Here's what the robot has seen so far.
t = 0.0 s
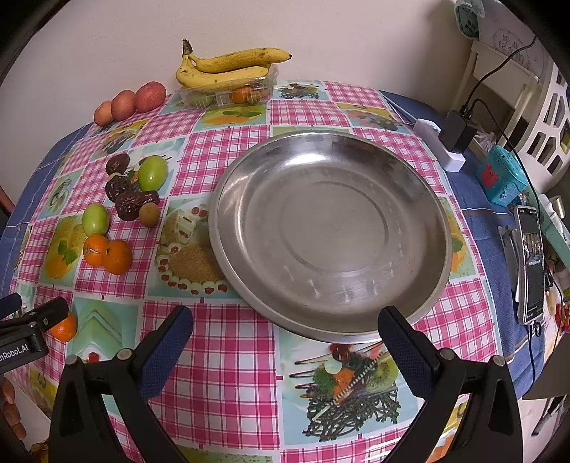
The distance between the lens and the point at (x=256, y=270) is 18.3 cm.
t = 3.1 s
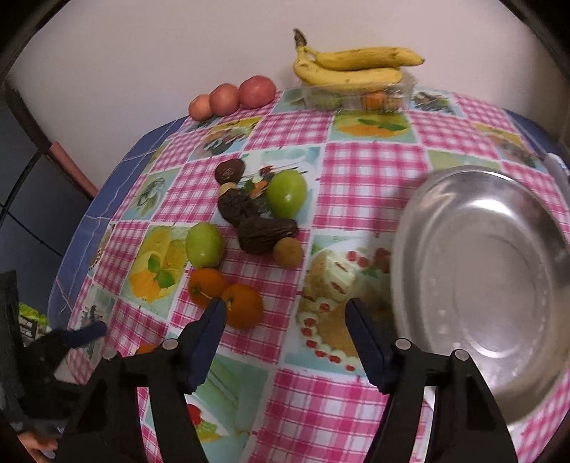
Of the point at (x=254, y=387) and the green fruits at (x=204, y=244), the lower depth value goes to the point at (x=254, y=387).
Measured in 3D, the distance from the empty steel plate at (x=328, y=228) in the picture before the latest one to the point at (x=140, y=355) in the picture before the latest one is 19.0 cm.
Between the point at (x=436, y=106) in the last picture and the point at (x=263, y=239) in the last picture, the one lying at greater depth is the point at (x=436, y=106) in the last picture.
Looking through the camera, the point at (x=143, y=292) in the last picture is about 22.8 cm away.
